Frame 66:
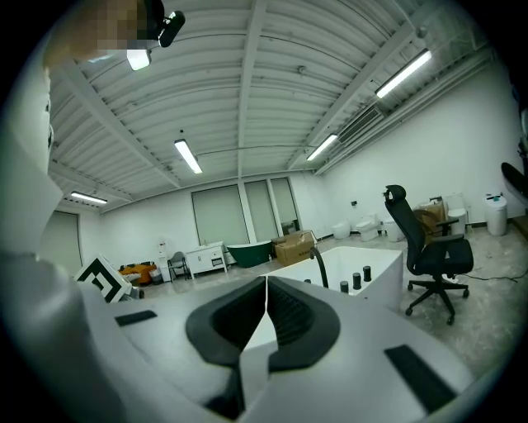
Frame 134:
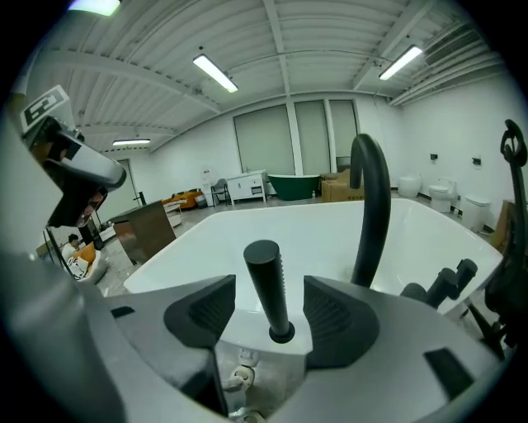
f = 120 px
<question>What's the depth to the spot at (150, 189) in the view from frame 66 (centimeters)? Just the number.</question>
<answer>316</answer>
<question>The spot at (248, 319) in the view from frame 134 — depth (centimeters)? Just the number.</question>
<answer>58</answer>
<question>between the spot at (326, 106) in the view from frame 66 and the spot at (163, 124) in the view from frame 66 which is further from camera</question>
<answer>spot at (326, 106) in the view from frame 66</answer>
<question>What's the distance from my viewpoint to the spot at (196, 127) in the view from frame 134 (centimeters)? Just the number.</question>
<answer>333</answer>
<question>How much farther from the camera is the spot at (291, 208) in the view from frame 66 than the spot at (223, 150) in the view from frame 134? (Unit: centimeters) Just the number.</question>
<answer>107</answer>
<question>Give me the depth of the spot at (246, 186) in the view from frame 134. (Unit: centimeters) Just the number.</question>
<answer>332</answer>
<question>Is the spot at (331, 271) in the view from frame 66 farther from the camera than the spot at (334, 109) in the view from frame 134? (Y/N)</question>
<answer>N</answer>
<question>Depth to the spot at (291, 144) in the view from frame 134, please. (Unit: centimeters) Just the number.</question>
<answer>320</answer>
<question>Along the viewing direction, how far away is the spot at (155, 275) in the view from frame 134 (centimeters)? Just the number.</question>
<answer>43</answer>
